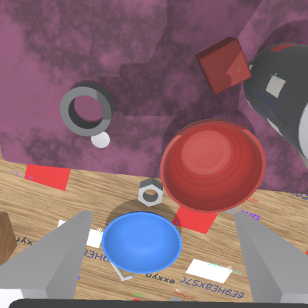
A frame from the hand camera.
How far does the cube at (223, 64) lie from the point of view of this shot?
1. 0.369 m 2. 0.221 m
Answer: 2
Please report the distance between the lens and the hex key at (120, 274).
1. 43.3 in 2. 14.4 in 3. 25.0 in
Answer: 2
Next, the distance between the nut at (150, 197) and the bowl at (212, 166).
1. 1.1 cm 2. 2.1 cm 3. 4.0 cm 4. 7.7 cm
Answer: 4
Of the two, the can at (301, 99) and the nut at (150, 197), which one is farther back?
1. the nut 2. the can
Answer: 1
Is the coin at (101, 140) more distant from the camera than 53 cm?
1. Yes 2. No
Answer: 2
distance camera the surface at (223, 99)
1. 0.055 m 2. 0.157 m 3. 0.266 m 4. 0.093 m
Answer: 3
